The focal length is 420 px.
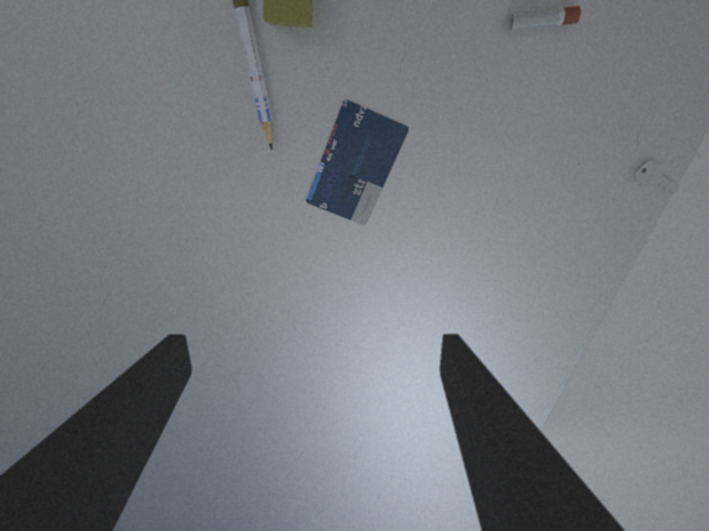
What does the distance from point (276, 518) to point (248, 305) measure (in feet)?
0.978

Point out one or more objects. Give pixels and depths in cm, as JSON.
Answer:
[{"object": "card", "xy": [356, 163], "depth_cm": 33.2}, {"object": "pencil", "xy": [254, 66], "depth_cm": 29.5}]

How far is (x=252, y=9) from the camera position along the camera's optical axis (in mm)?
289

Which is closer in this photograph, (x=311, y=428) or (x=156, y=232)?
(x=156, y=232)

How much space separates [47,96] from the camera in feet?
1.027

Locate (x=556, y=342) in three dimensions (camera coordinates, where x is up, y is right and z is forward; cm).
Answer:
(-7.3, 19.3, 40.4)

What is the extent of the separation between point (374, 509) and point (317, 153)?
0.422 meters

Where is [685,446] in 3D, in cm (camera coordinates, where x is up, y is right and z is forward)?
(-55.0, 100.5, 128.7)

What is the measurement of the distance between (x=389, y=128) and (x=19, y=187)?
301 mm

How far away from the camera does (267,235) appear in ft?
1.176

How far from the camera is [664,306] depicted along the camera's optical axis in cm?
108.0

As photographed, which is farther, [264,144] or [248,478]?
[248,478]

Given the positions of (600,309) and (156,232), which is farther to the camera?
(600,309)

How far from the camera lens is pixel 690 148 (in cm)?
32.7

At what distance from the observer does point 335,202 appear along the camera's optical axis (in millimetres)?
345

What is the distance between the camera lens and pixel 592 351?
1.139m

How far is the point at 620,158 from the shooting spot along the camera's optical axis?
0.330 m

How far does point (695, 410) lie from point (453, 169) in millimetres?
1368
